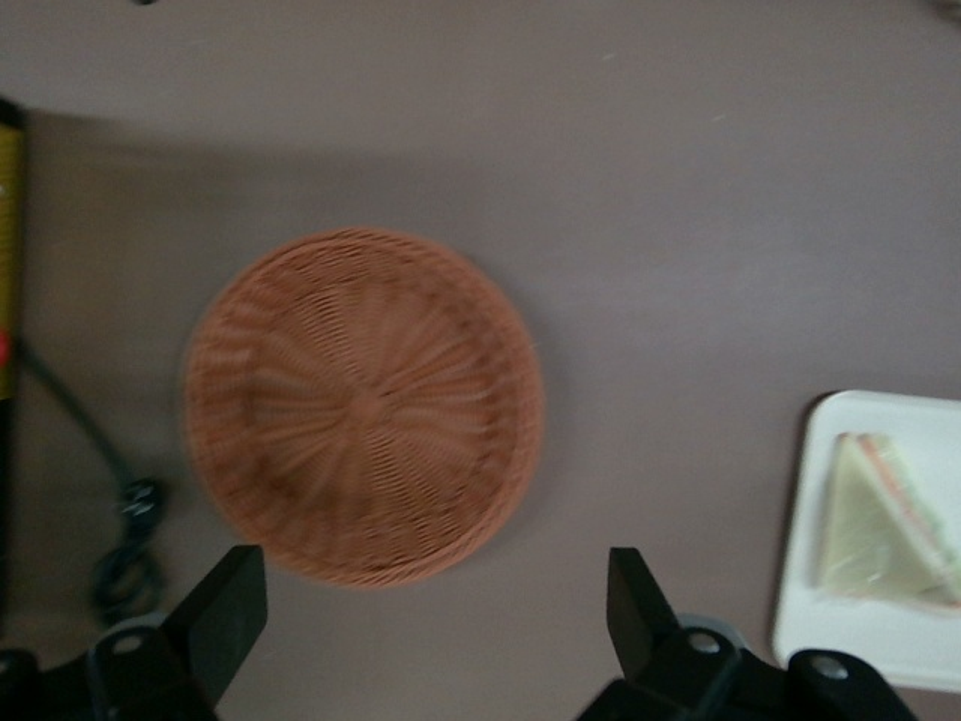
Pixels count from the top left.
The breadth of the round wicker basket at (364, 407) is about 11.4 in.
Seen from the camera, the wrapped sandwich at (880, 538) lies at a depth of 20.7 in.
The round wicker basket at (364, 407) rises 2.3 in from the table.
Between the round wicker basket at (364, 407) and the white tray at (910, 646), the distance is 21.5 in.
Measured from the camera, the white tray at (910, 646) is 21.1 in away.
